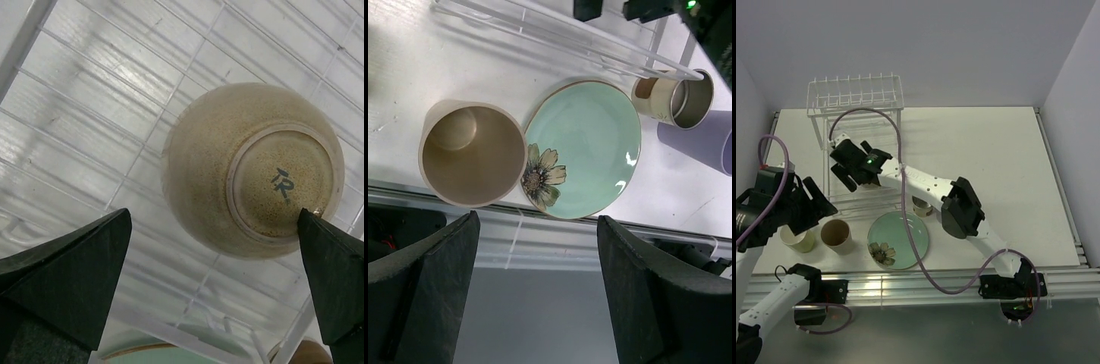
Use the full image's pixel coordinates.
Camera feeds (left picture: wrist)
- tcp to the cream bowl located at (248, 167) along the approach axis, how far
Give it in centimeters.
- 1.3 centimeters
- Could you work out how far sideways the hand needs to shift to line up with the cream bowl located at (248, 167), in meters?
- 0.017 meters right
